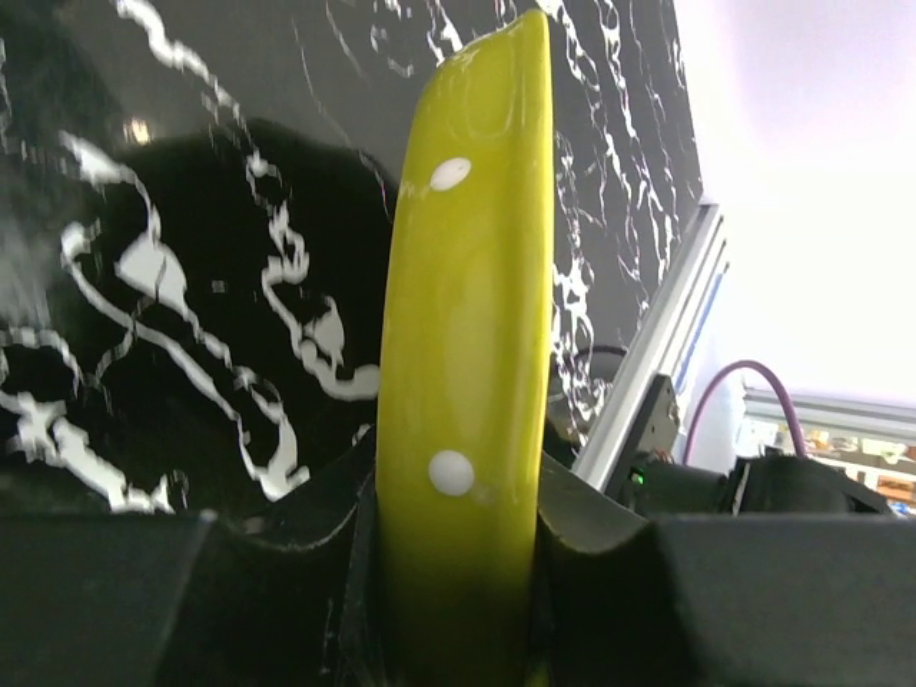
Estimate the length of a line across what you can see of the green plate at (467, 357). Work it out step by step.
Actual size ≈ 2.5 cm
Edges: (382, 342), (550, 352)
Apparent size = √((550 - 382)² + (352 - 342)²) = 168 px
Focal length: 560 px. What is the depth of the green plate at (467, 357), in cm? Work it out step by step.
Depth = focal length × actual size / apparent size = 560 × 2.5 / 168 = 8.3 cm
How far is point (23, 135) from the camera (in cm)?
12.6
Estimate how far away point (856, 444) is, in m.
0.660
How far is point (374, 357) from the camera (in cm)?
21.6
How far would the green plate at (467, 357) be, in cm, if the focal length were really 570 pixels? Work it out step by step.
Depth = focal length × actual size / apparent size = 570 × 2.5 / 168 = 8.5 cm
